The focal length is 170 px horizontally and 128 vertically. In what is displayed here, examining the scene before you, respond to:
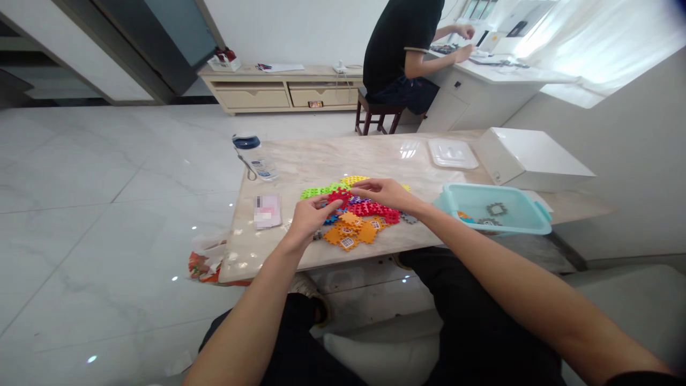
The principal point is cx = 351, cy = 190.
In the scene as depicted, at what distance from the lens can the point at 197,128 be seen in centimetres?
154.2

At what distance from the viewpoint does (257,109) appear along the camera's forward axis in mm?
1602

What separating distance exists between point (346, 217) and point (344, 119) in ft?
5.16

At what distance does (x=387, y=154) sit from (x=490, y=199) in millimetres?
447

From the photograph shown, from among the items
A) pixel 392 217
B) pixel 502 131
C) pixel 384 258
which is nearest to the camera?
pixel 392 217

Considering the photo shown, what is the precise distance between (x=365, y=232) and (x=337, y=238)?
0.266ft

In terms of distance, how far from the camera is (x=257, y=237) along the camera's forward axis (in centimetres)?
46.8

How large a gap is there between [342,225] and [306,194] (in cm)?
18.2

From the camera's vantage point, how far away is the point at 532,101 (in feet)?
2.98

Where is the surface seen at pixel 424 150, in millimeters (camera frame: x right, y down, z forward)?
(342, -248, 800)

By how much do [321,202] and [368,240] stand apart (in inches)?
8.32

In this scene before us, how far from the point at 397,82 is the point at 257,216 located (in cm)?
117.7

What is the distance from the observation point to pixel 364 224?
0.51 m

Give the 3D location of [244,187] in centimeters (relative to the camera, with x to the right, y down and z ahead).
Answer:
(-36.9, -1.1, 58.7)

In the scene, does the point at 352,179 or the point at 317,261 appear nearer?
the point at 317,261

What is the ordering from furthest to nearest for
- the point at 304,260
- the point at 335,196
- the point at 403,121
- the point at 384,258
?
the point at 403,121 > the point at 384,258 > the point at 304,260 > the point at 335,196

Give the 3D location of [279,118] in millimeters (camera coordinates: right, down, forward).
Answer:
(-706, -926, 1660)

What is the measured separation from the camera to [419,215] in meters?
0.31

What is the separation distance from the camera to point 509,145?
646mm

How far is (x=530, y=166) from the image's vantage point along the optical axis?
1.875 ft

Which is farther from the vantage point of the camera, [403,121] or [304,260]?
[403,121]

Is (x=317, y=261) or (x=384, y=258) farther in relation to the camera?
(x=384, y=258)

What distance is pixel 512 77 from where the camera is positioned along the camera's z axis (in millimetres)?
789
